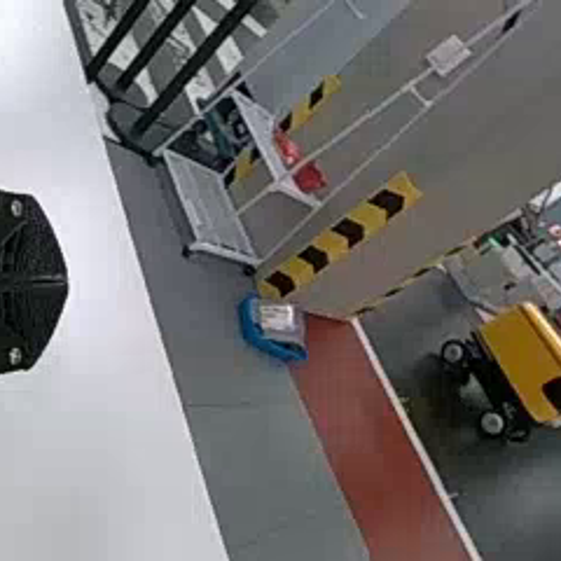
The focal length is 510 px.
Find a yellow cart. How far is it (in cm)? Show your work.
Pixel: (515, 356)
Opposite edges: (492, 321), (544, 421)
Span in the image = √((544 - 492)² + (421 - 321)²) = 113 px
True span ≈ 70.6 cm
Distance = focal length · true span / span in the image = 510 · 70.6 / 113 = 318.6 cm
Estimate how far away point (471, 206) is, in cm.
219.3
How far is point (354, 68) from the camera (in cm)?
219.4
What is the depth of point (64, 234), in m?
0.359
